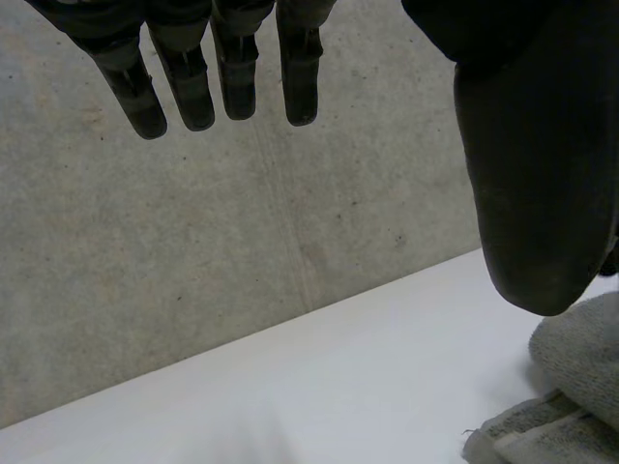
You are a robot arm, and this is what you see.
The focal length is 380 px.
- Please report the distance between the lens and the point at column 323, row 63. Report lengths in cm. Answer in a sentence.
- The distance between the lens and the point at column 323, row 63 is 68.7 cm.
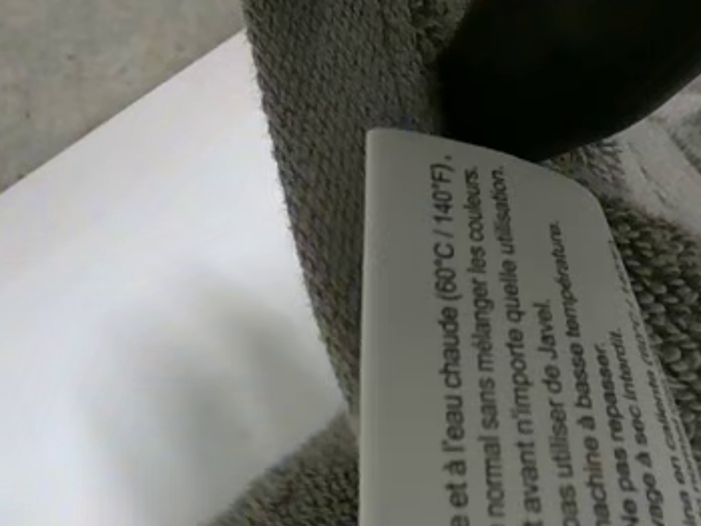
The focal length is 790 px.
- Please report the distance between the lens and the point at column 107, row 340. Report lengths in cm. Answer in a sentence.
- The distance between the lens and the point at column 107, row 340 is 29.2 cm.
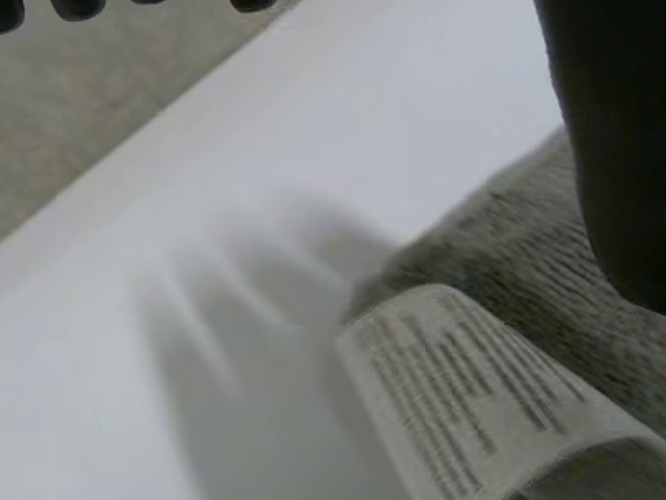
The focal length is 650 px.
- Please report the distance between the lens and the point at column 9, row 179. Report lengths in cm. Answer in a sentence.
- The distance between the lens and the point at column 9, row 179 is 50.7 cm.
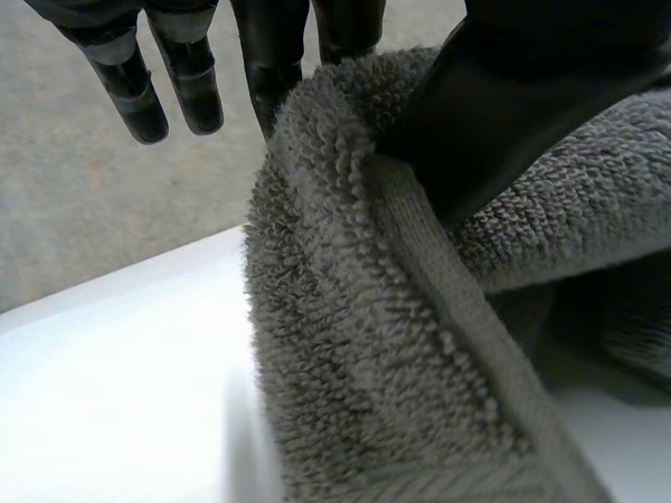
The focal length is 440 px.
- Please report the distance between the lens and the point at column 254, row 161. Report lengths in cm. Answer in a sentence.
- The distance between the lens and the point at column 254, row 161 is 71.2 cm.
